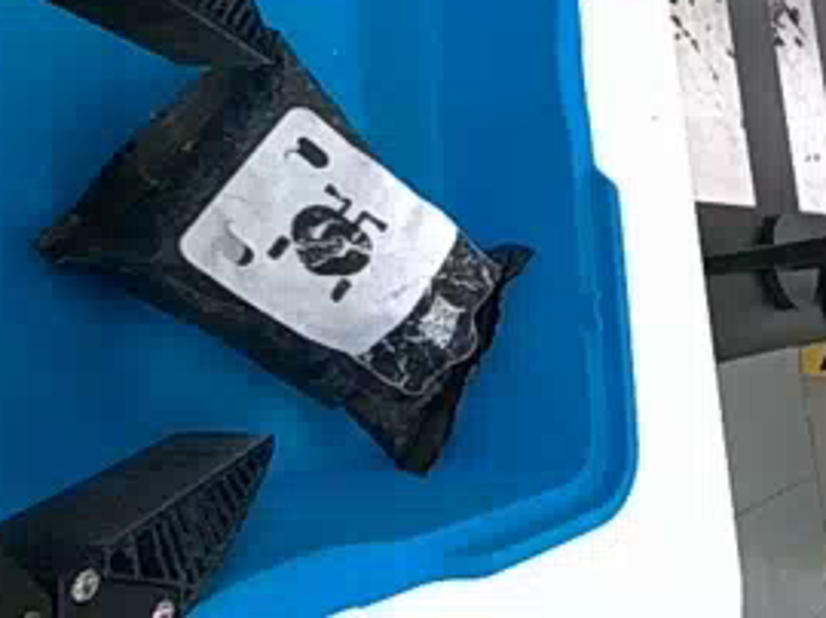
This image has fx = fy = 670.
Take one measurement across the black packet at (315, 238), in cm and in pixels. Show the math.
Actual size ≈ 12.3 cm
Edge pixels: (138, 133), (490, 342)
Size in pixels = √((490 − 138)² + (342 − 133)²) = 409 px
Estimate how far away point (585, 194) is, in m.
0.247
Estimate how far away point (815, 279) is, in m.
2.273
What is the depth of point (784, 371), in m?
2.061
